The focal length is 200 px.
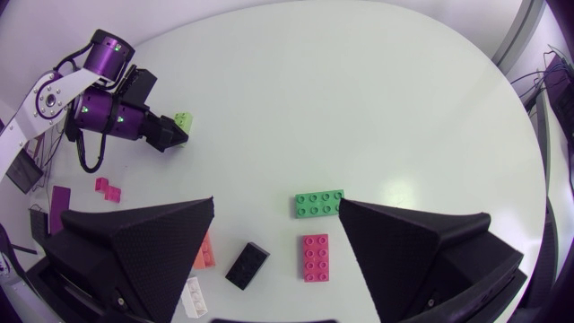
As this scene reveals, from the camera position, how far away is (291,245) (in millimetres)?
253

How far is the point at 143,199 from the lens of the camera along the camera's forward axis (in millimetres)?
315

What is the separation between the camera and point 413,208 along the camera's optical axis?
0.784 ft

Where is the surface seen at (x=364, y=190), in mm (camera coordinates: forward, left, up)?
(263, -118, -55)

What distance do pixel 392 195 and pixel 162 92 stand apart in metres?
0.50

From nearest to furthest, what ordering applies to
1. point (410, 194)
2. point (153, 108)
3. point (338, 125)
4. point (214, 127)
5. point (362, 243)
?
point (362, 243) < point (410, 194) < point (338, 125) < point (214, 127) < point (153, 108)

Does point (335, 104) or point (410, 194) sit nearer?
point (410, 194)

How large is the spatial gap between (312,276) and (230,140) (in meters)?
0.24

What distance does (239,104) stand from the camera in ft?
1.16

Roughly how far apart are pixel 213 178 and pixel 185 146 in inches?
3.55

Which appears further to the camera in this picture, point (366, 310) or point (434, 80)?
point (434, 80)

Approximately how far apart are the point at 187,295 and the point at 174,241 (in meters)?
0.24

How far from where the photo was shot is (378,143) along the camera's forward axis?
0.28 meters

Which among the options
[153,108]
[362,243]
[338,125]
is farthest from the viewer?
[153,108]

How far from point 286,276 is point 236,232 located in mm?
94

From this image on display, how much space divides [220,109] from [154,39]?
49.6 cm

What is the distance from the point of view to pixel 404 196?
0.25 m

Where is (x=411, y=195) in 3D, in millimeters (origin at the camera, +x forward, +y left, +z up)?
(247, -191, -64)

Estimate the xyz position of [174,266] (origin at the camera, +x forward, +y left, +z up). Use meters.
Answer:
(0.066, 0.043, -0.048)

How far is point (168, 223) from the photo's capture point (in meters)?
0.07

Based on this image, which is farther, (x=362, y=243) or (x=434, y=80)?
(x=434, y=80)

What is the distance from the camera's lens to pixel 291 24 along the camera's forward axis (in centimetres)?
42.4

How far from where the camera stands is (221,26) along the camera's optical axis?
47.4 cm
